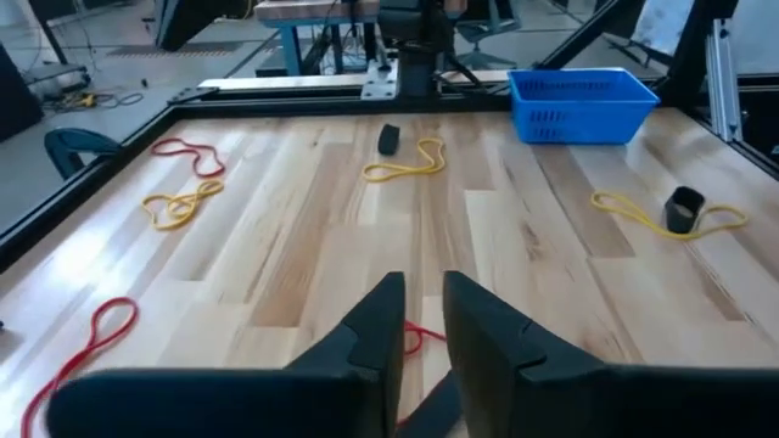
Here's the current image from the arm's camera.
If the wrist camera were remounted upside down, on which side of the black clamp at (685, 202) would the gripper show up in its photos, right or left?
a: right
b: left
a

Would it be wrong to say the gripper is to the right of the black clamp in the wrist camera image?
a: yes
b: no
a

